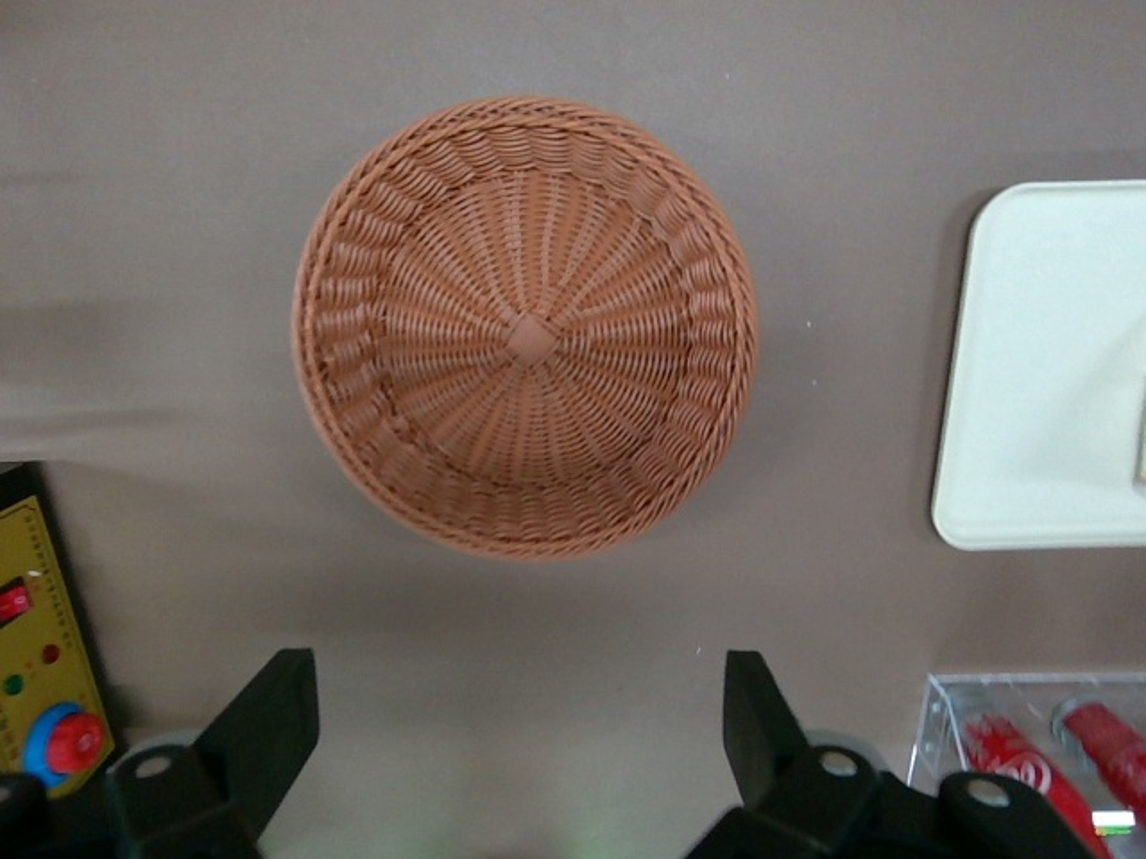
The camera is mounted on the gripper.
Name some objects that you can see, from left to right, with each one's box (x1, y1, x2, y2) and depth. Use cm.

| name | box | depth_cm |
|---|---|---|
| yellow control box | [0, 465, 115, 798] | 50.3 |
| round brown wicker basket | [294, 98, 756, 558] | 47.6 |
| clear plastic container | [908, 673, 1146, 859] | 58.7 |
| white plastic tray | [933, 181, 1146, 549] | 51.4 |
| red soda can | [962, 712, 1112, 859] | 52.3 |

